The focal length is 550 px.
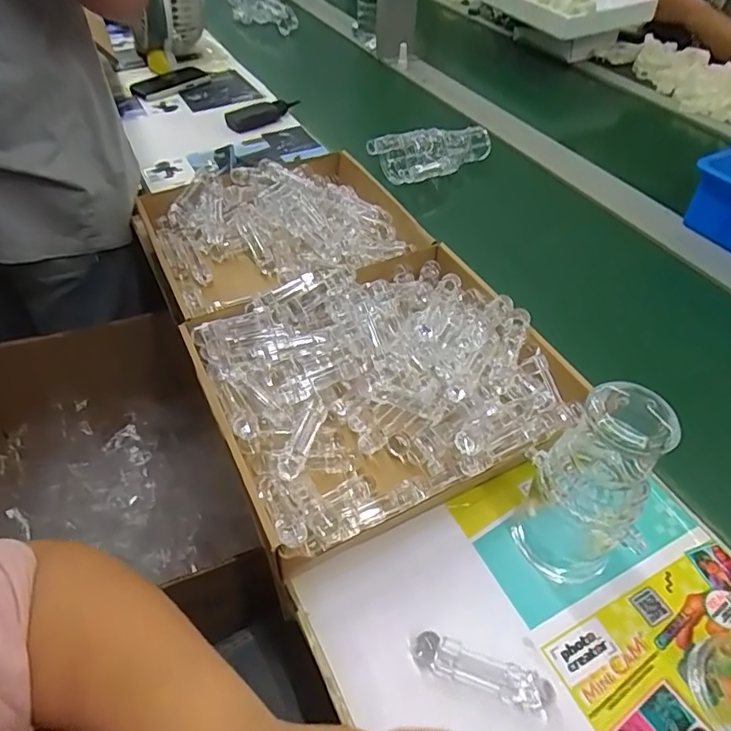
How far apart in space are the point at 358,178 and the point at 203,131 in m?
0.442

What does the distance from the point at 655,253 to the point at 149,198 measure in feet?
2.360

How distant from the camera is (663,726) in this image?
0.369 m

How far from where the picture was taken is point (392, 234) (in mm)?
693

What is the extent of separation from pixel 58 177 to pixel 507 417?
623 millimetres

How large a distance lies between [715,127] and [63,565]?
126.5 centimetres

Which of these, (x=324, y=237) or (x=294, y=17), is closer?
(x=324, y=237)

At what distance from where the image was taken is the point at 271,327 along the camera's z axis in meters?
0.534

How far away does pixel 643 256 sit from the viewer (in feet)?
2.660

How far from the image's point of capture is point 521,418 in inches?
18.93

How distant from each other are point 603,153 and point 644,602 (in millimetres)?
1311

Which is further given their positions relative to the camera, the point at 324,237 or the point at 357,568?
the point at 324,237

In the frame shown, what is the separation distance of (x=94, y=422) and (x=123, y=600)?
0.703m

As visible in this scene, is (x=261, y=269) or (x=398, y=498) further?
(x=261, y=269)

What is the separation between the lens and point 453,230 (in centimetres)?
88.8

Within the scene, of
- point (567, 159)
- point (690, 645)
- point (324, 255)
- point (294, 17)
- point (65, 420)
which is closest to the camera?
point (690, 645)

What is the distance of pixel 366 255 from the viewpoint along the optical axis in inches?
26.19

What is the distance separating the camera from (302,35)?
142.4 cm

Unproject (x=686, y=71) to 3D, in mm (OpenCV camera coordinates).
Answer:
(693, -634, 1177)

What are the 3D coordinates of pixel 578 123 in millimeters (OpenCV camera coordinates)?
(548, -624, 1407)

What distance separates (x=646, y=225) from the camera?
39.15 inches

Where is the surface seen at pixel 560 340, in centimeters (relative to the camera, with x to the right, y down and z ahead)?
(31.4, -4.1, 87.9)

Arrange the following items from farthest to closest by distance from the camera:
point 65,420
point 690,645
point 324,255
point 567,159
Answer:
point 567,159 → point 65,420 → point 324,255 → point 690,645
